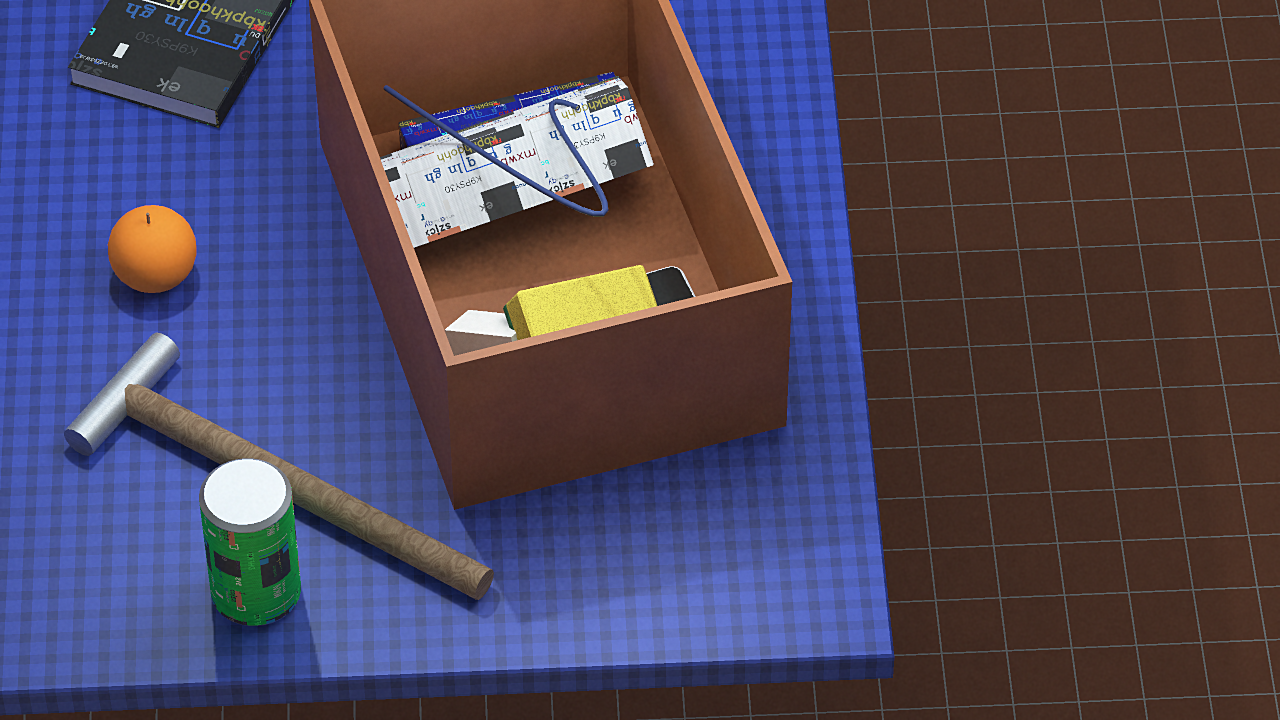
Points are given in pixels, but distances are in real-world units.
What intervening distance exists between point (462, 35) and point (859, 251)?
99.9 centimetres

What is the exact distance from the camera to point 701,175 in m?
3.475

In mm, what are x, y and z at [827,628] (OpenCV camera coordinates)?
(136, 195, 3317)

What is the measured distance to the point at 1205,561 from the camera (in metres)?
4.243

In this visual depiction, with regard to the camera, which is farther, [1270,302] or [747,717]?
[1270,302]

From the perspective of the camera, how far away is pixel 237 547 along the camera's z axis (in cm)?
323.9

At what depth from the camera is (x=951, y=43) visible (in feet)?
15.259

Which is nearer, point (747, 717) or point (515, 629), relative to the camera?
point (515, 629)

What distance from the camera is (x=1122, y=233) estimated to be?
14.738 ft

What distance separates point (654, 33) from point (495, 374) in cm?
37.3

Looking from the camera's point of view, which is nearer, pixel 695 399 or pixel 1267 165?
pixel 695 399

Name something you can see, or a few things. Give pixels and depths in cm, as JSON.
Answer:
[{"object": "box", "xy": [527, 143], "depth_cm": 347.2}, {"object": "can", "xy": [250, 541], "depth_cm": 323.4}]

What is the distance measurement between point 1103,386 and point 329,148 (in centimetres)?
107.4

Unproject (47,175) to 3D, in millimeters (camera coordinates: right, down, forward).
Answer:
(-466, -145, 3590)

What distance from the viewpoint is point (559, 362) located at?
10.789ft

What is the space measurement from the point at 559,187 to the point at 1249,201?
4.042ft

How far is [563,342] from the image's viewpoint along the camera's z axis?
10.736ft

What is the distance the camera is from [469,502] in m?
3.383
